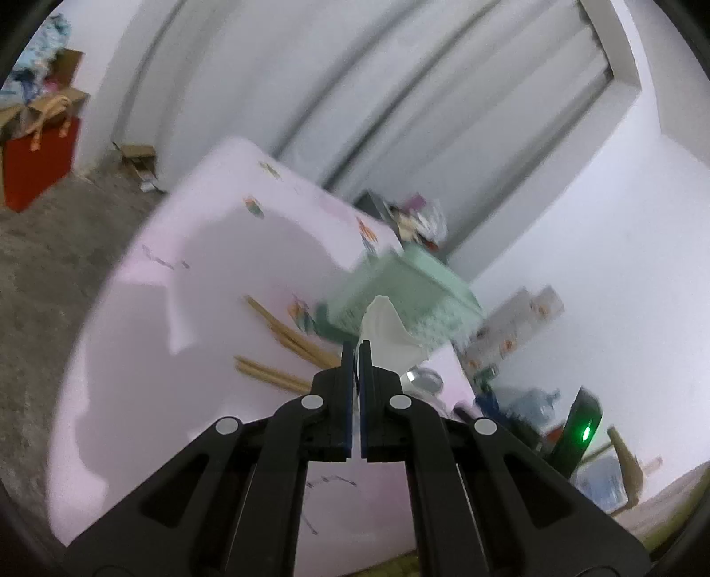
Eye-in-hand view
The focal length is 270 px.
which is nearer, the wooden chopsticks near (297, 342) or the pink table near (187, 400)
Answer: The pink table
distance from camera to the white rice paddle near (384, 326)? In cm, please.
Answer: 16.3 centimetres
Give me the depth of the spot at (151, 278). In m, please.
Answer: 0.194 metres
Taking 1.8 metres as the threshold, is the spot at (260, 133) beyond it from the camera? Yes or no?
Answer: No
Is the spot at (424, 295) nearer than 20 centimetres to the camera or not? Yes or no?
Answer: No
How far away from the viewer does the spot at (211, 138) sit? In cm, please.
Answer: 88.8 centimetres
